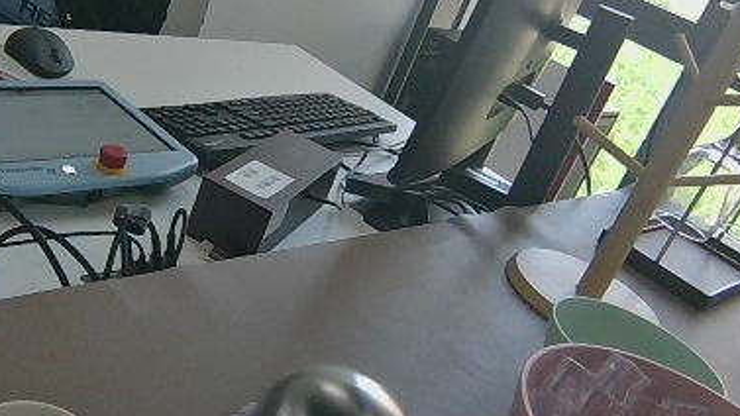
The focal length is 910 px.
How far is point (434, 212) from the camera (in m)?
1.121
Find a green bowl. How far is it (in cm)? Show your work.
Pixel: (585, 320)
Edge pixels: (551, 316), (700, 358)
Apparent size = sqrt((700 - 551)^2 + (358 - 316)^2) = 155 px
Actual size ≈ 12.3 cm
Distance = focal length * actual size / apparent size = 910 * 12.3 / 155 = 72.2 cm
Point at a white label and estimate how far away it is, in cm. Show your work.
Pixel: (254, 177)
Edge pixels: (238, 169), (282, 191)
Apparent size = sqrt((282 - 238)^2 + (191 - 169)^2) = 49 px
Actual size ≈ 5.2 cm
Distance = focal length * actual size / apparent size = 910 * 5.2 / 49 = 96.6 cm
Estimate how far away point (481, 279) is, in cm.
82.8
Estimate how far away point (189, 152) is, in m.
1.018
